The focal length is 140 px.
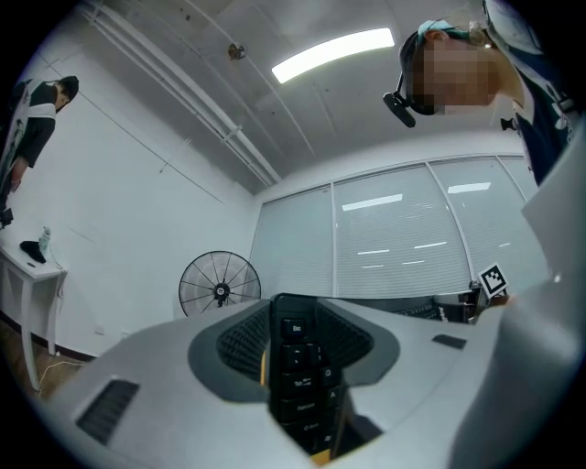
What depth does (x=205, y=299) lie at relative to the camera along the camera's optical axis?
1.027 metres

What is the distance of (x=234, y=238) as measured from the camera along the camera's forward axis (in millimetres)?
1707

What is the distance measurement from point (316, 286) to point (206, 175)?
178.4 centimetres

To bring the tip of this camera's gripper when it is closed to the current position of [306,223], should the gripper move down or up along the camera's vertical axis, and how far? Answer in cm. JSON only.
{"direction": "up", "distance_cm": 18.2}

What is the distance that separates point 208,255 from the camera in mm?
1127

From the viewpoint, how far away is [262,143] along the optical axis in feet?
6.406

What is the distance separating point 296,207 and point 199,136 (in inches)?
64.06

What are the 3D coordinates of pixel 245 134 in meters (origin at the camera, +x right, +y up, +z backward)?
(-0.742, 1.548, -1.782)

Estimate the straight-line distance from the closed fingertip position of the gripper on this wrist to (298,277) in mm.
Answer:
1203

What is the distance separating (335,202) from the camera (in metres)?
1.389

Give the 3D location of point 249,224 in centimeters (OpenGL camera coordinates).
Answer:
(-64.6, 14.6, -193.9)

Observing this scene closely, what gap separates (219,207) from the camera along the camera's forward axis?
1601 millimetres

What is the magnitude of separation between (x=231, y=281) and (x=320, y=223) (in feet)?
3.413

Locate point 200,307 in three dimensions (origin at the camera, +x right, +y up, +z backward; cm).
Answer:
(-80.0, -62.3, -97.6)

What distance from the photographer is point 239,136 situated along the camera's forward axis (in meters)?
1.342

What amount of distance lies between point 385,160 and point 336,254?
3.836 ft

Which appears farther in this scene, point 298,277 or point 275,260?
point 275,260

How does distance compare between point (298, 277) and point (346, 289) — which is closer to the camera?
point (346, 289)

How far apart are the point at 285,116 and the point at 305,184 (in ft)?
3.999

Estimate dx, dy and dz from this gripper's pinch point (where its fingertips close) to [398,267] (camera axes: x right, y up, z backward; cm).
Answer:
(76.8, -19.2, -76.2)

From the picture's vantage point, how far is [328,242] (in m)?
1.261

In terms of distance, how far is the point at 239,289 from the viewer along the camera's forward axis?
4.064ft

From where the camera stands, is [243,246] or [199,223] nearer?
[199,223]

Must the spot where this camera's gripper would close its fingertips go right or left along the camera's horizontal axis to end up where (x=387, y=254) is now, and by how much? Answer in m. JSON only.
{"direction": "right", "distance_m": 0.720}

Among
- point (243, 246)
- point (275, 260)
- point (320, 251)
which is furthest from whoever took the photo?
point (243, 246)

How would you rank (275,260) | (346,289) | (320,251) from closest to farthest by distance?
(346,289)
(320,251)
(275,260)

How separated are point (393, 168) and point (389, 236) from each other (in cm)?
75.9
